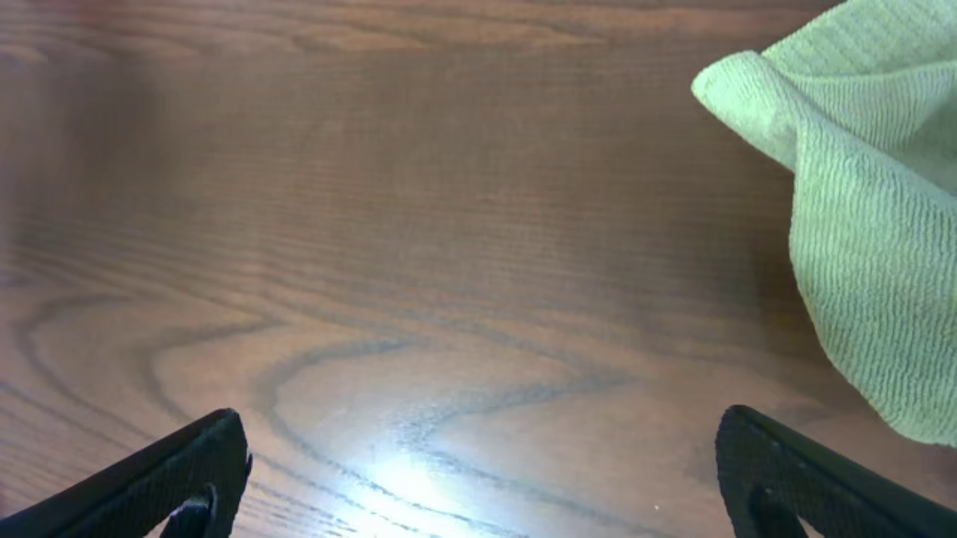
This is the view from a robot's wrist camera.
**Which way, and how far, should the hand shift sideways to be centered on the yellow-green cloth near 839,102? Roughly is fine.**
Approximately 17 centimetres right.

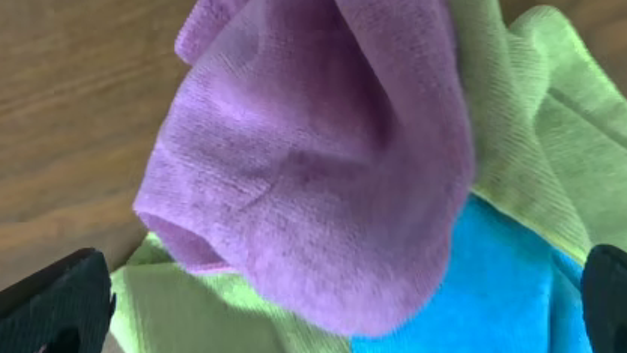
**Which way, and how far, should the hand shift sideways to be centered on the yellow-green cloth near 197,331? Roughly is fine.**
Approximately 7 centimetres left.

